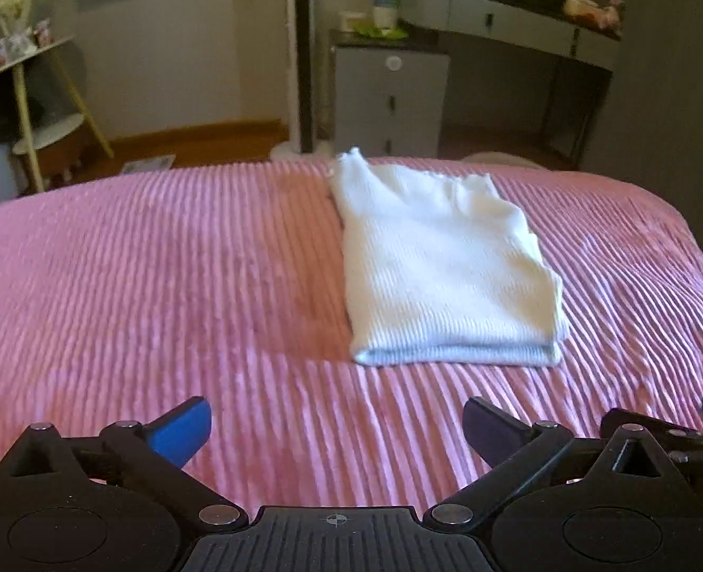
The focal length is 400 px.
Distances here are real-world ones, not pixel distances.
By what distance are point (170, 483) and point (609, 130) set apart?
1.785 meters

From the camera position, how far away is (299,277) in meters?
0.384

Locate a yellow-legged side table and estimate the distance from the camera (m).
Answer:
[48,135], 1.342 m

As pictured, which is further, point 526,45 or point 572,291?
point 526,45

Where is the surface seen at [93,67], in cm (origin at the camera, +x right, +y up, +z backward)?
(-122.9, 108.7, -140.4)

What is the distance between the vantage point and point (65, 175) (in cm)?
156.2

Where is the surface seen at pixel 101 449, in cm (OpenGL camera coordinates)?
(-5.9, -3.8, -7.4)

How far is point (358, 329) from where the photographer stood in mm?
313

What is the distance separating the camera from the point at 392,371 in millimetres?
312

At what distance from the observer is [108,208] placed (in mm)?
466

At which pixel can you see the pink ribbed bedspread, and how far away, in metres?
(149, 283), 0.374 metres

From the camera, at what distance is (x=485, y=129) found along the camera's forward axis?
1796 millimetres

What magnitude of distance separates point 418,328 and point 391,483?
0.120 m

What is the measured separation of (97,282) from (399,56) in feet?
3.926

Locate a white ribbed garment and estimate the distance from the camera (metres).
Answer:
(444,267), 0.352 metres

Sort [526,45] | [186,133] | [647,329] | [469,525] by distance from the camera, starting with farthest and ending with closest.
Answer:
[186,133] > [526,45] > [647,329] > [469,525]

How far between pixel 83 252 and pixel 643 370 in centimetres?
63.8

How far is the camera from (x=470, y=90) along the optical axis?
165.4 centimetres

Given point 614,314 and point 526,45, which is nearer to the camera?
point 614,314

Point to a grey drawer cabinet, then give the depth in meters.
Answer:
[389, 100], 1.294 meters

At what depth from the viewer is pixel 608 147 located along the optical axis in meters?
1.319
